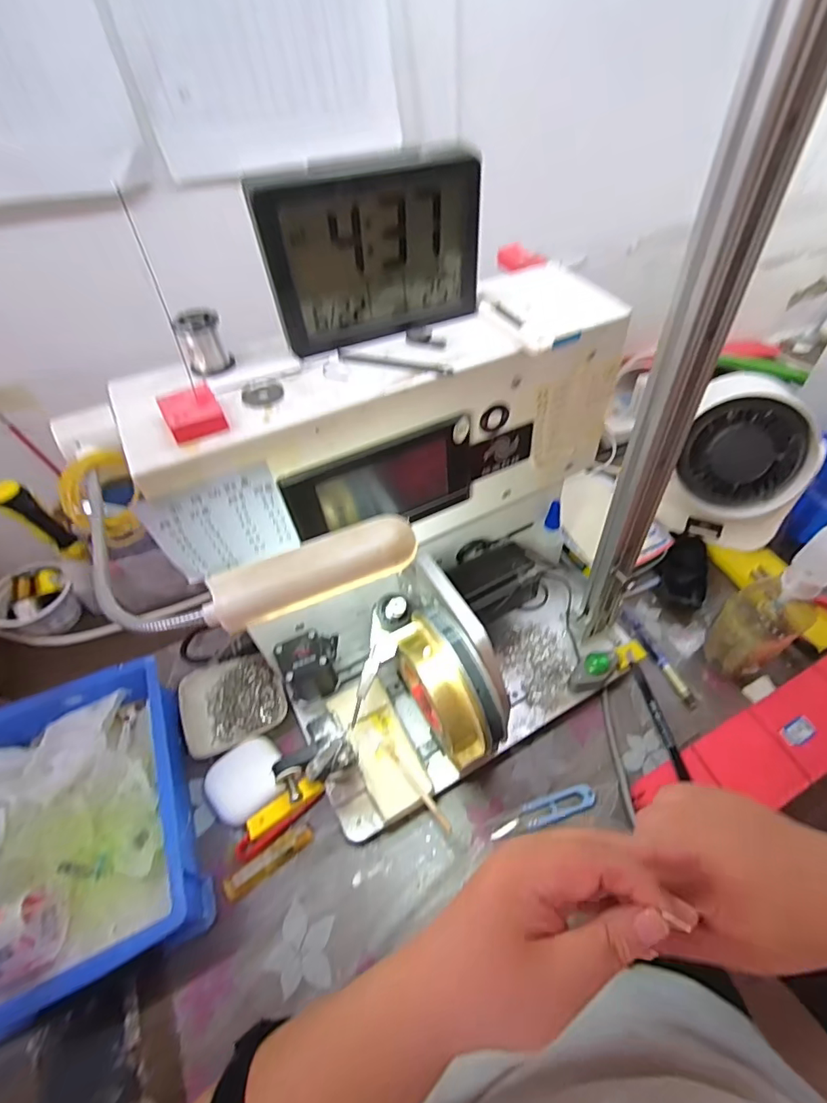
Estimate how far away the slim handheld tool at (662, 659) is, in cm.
58.0
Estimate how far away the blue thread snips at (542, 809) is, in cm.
47.7
